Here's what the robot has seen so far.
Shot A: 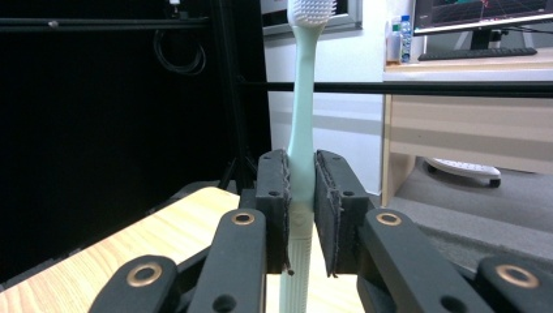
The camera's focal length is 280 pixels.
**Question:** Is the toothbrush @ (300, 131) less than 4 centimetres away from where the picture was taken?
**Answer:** No

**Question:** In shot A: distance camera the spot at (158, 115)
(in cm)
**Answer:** About 134.0 centimetres

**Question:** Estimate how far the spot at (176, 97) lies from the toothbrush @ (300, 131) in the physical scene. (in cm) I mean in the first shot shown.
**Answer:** About 141.9 centimetres

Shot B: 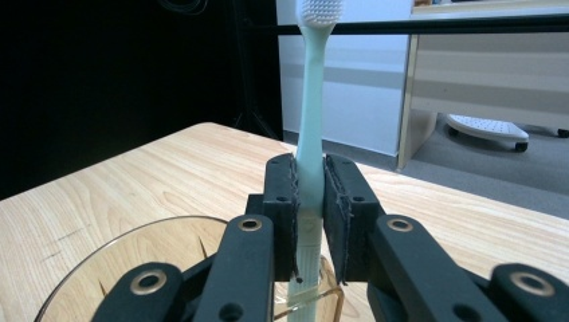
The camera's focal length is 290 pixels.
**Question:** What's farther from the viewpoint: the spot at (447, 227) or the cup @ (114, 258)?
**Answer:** The spot at (447, 227)

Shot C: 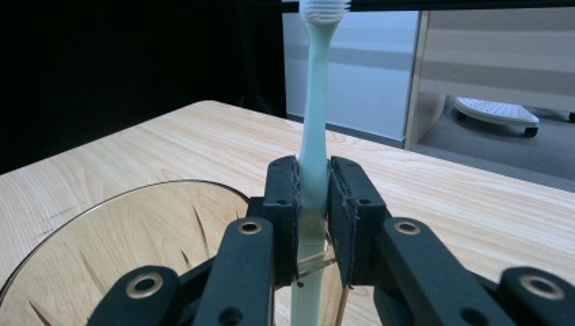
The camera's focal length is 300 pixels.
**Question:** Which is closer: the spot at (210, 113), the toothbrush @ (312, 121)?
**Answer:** The toothbrush @ (312, 121)

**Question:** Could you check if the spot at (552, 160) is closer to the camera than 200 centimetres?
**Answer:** Yes

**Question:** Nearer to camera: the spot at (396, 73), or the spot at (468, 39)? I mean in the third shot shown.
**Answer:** The spot at (468, 39)

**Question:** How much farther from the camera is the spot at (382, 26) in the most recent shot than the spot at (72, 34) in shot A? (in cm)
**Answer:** 19.2 centimetres

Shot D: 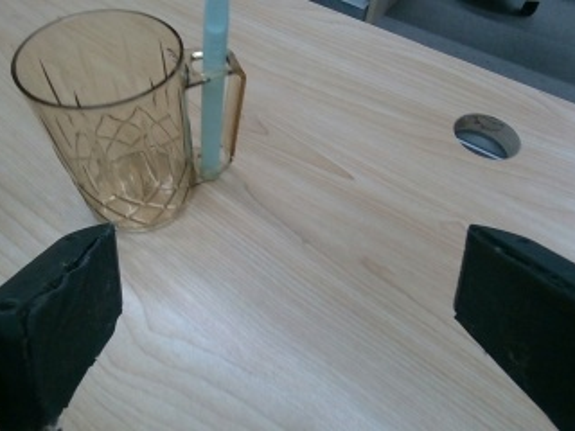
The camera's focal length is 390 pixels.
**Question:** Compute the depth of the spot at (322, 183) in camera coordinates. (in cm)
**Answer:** About 27.0 centimetres

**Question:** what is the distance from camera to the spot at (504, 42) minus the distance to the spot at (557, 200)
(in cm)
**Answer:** About 116.4 centimetres

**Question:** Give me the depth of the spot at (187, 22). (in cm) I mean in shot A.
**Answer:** About 128.2 centimetres

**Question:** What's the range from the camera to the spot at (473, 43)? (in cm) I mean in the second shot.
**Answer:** About 105.9 centimetres

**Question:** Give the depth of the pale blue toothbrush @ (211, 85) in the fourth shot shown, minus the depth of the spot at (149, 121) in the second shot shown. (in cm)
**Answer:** -108.4 centimetres

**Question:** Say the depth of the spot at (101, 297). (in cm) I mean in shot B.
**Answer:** About 12.0 centimetres

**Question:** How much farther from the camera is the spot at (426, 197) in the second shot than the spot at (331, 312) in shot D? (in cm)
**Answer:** 7.9 centimetres

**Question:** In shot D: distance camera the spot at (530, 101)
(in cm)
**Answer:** About 34.5 centimetres

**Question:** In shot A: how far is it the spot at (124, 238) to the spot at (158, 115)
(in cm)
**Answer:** About 97.6 centimetres

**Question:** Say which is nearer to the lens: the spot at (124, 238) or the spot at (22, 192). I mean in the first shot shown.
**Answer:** The spot at (124, 238)

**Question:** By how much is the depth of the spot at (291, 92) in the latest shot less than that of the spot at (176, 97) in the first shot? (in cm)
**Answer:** 107.4 centimetres

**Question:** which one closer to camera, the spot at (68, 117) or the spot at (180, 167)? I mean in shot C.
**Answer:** The spot at (180, 167)

